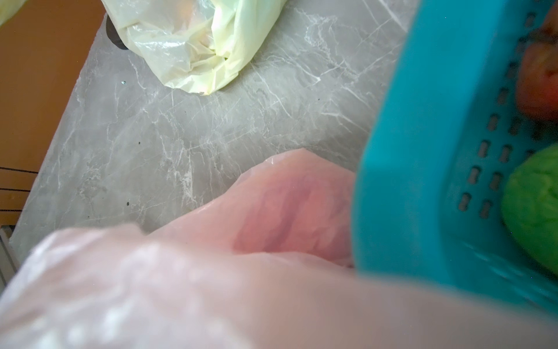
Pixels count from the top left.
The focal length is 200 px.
Input: How far left or right, up or down, and forward or back must the fingertips move to reach the knotted yellow bag located at column 196, row 45?
Output: 7.0 centimetres left, 10.3 centimetres up, 13.7 centimetres forward
